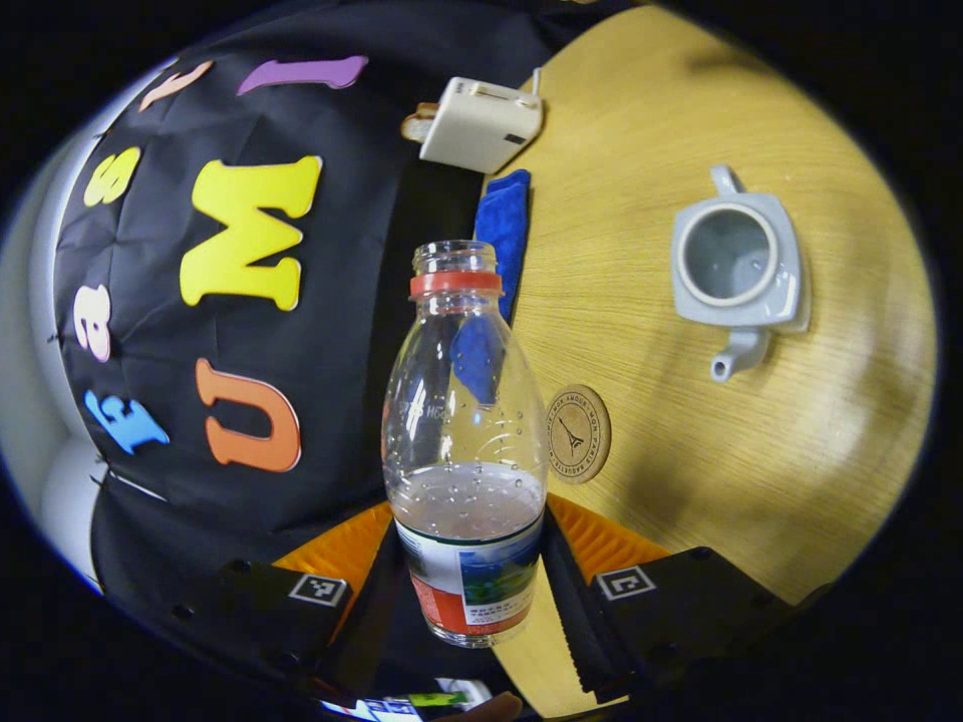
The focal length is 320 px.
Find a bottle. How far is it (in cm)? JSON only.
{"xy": [463, 417], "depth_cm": 9.1}
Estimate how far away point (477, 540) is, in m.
0.087
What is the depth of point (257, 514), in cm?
60.5
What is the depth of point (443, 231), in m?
0.555
